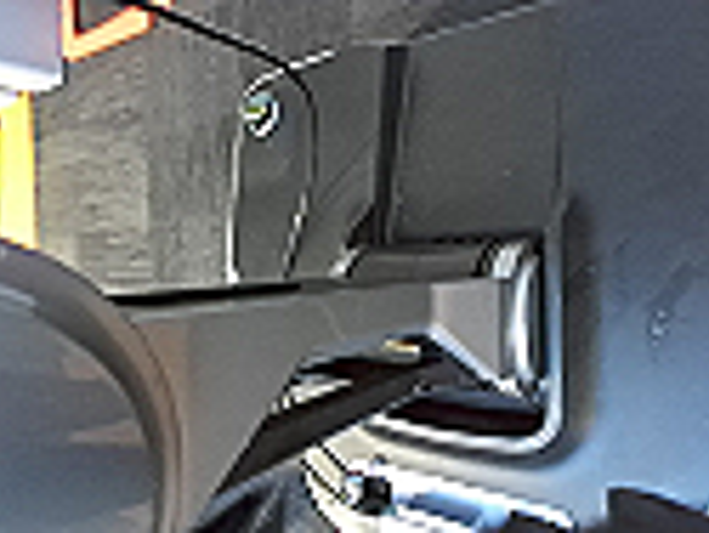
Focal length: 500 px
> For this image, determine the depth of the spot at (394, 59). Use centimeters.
59 centimeters
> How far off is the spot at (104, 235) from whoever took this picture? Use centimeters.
128 centimeters
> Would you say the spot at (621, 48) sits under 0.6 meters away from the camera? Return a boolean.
True
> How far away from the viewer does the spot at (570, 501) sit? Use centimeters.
44 centimeters
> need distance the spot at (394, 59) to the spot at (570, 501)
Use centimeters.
50 centimeters
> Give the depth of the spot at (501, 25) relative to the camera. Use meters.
0.54 meters
